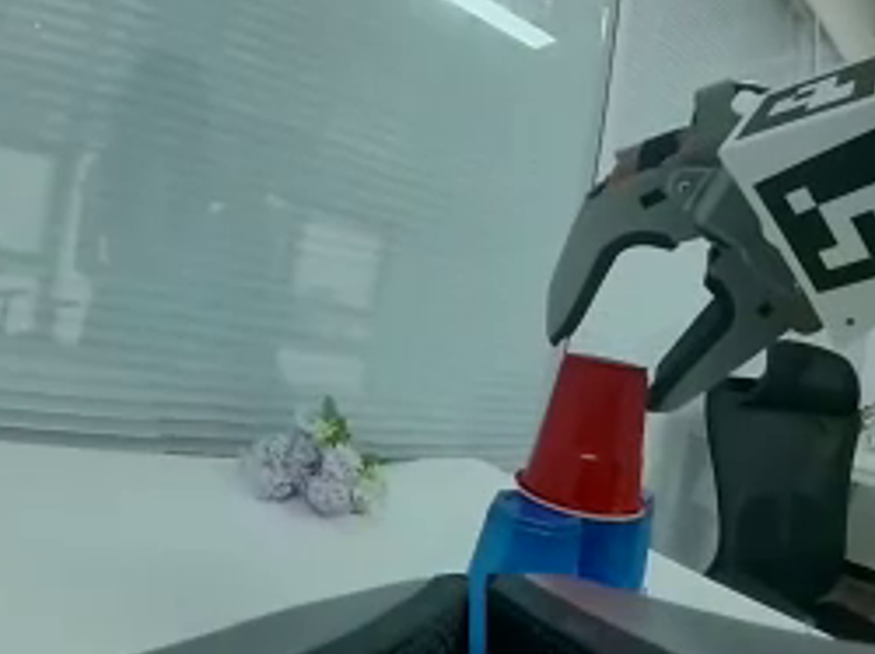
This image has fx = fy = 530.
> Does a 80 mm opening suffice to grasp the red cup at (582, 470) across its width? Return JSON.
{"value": true}
